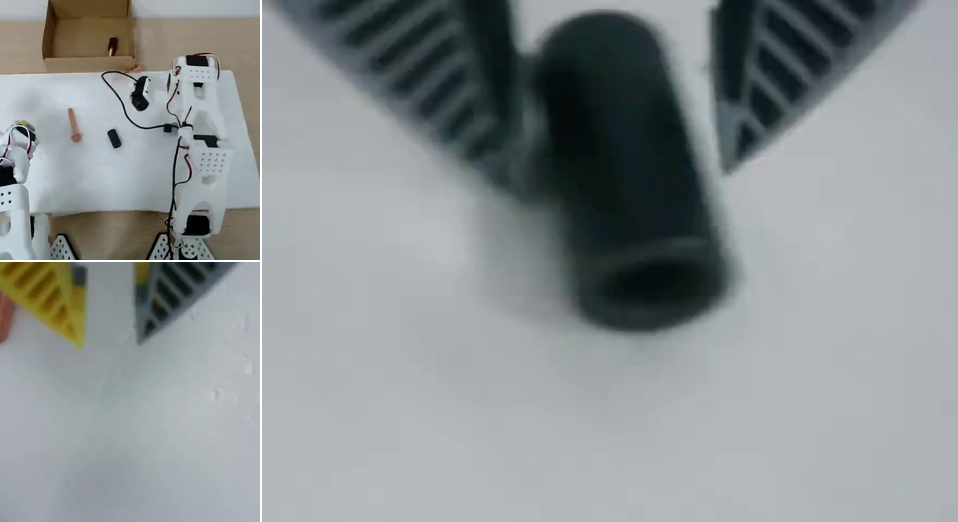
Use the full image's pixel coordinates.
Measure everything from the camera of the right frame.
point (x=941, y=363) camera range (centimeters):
12.6
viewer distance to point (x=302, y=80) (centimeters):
13.7
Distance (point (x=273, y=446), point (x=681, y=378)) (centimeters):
18.8
